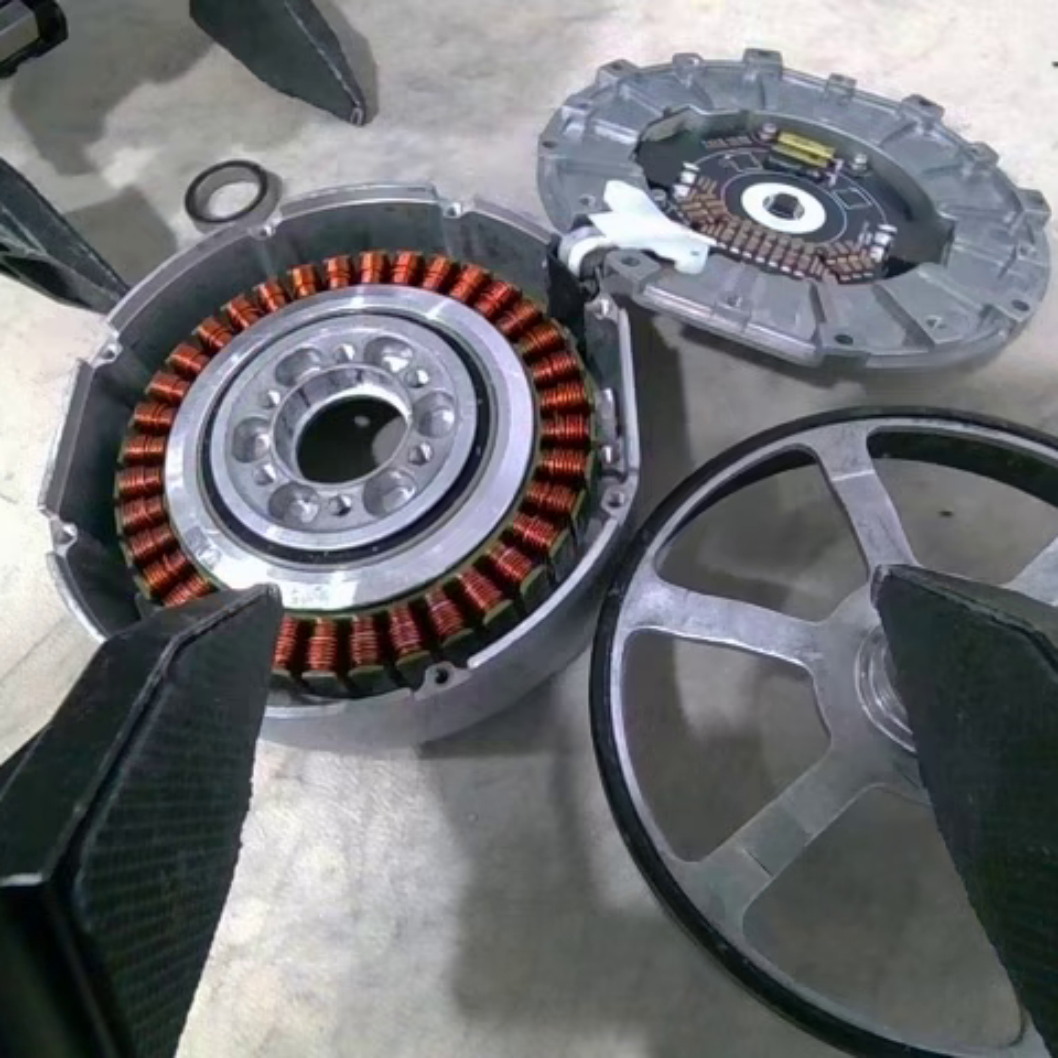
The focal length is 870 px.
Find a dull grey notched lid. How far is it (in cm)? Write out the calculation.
Pixel: (878, 243)
Opposite edges: (542, 132), (1046, 287)
Apparent size = sqrt((1046 - 542)**2 + (287 - 132)**2) = 527 px
True size ~ 8.9 cm
Distance = focal length * true size / apparent size = 870 * 8.9 / 527 = 14.7 cm
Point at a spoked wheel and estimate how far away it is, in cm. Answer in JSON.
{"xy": [713, 891], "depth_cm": 10.7}
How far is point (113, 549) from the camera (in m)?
0.13
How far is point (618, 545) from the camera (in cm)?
11.9
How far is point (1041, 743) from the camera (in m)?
0.07
